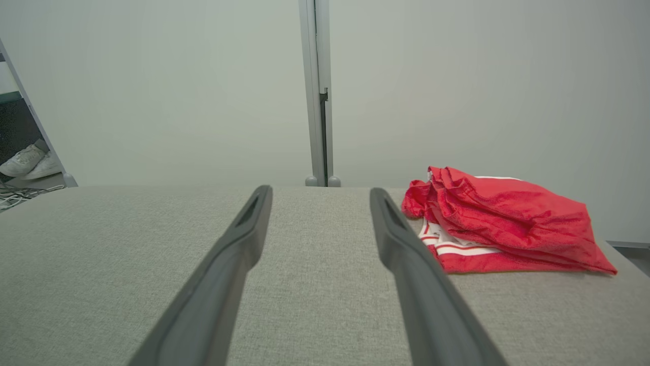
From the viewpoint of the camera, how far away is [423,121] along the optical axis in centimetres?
65.9

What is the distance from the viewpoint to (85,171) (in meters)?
0.913

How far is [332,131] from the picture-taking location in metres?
0.709

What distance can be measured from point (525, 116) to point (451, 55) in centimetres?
25.1

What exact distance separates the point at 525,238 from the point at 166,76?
0.872 metres

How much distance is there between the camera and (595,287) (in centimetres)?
24.2

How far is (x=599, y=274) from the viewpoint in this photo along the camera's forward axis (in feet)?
0.849

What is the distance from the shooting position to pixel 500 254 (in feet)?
0.905

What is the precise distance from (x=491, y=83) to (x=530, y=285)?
1.709 ft

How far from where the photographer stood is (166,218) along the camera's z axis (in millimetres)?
387

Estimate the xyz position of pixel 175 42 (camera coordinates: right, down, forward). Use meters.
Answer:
(-0.393, -0.364, 0.654)

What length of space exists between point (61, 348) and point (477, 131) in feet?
2.714

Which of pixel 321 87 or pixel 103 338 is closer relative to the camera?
pixel 103 338

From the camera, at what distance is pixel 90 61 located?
71.1 cm

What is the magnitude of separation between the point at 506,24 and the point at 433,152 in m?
0.327

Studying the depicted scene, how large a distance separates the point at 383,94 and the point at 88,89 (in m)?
0.902

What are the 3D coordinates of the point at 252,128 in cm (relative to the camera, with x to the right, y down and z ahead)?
(-21.0, -15.0, 73.4)

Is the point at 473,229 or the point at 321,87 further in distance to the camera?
the point at 321,87

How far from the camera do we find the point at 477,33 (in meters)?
0.551

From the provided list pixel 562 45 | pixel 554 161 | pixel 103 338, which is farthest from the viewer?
pixel 554 161

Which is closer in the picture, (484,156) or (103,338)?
(103,338)

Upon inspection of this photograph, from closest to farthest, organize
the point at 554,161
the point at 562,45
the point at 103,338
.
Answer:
the point at 103,338
the point at 562,45
the point at 554,161

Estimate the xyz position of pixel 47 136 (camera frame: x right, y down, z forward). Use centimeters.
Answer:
(-100.4, -15.5, 86.2)
